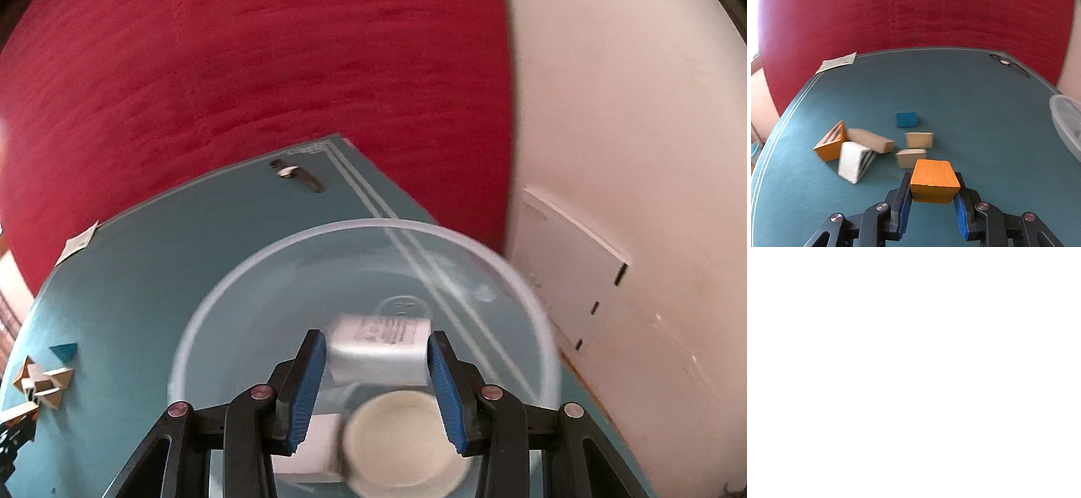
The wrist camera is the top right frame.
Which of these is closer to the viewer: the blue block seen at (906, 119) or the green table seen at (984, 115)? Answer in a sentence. It's the blue block.
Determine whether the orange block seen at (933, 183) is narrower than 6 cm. Yes.
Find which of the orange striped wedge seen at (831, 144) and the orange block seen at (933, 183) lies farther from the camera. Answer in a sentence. That's the orange striped wedge.
